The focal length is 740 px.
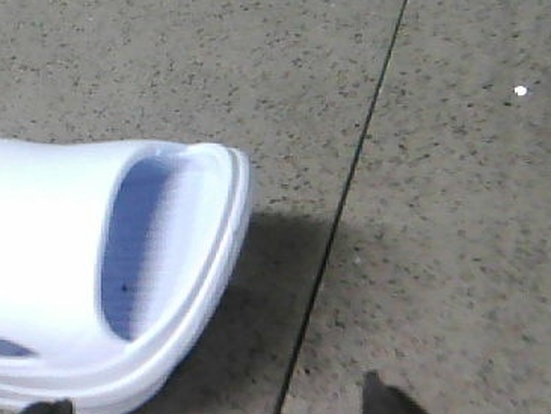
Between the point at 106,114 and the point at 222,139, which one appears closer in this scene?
the point at 222,139

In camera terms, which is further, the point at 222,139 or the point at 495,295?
the point at 222,139

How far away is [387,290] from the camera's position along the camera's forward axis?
12.36 inches

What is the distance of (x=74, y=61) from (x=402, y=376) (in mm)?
280

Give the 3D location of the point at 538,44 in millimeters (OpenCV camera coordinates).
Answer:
(124, -77, 377)

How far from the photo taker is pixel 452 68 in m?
0.38

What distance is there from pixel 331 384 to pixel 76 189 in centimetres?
12.5

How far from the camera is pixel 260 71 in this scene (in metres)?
0.41

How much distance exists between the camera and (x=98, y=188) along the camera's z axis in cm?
25.8

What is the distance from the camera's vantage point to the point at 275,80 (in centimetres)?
40.2

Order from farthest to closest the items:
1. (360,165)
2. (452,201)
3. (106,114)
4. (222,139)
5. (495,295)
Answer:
1. (106,114)
2. (222,139)
3. (360,165)
4. (452,201)
5. (495,295)

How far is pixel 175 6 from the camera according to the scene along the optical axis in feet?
1.50

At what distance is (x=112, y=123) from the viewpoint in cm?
41.1

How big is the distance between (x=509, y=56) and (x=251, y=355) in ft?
0.63

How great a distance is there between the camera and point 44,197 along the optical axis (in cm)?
26.0

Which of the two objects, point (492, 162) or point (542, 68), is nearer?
point (492, 162)

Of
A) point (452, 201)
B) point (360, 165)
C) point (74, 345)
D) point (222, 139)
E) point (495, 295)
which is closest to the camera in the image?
point (74, 345)

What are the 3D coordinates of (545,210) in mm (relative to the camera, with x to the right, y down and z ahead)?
(110, 2, 322)

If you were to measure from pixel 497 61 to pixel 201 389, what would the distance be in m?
0.21

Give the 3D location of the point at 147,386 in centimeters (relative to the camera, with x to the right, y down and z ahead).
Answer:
(-4.4, 6.1, 25.0)

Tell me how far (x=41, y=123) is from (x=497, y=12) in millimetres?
252

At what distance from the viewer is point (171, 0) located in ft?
1.52

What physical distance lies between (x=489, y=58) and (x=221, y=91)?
135mm
